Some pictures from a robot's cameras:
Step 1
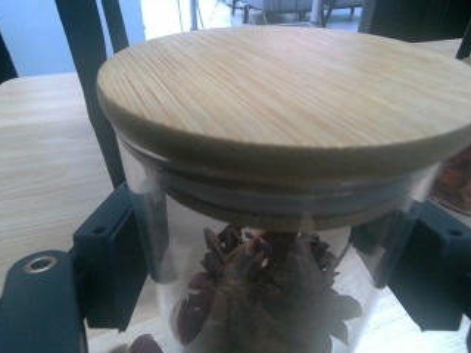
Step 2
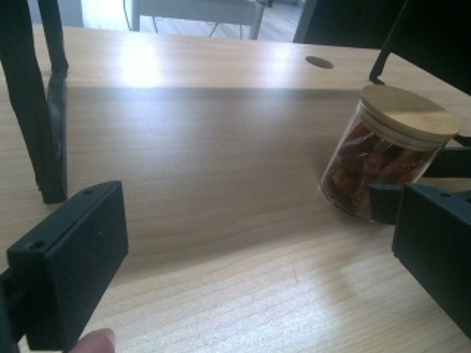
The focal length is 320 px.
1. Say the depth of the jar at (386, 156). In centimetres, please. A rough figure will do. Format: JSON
{"value_cm": 16}
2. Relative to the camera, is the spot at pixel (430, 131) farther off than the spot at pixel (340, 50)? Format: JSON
{"value": false}
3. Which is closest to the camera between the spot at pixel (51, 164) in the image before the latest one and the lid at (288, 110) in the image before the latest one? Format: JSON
{"value": "lid at (288, 110) in the image before the latest one"}
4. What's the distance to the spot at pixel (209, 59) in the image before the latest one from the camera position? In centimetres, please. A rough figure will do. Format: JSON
{"value_cm": 7}
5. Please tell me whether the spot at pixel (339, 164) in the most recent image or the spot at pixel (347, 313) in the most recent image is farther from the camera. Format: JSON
{"value": "spot at pixel (339, 164) in the most recent image"}
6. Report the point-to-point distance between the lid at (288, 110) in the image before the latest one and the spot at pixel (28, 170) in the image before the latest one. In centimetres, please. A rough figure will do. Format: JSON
{"value_cm": 31}
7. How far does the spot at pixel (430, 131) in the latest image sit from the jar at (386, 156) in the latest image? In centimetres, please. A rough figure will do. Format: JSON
{"value_cm": 2}
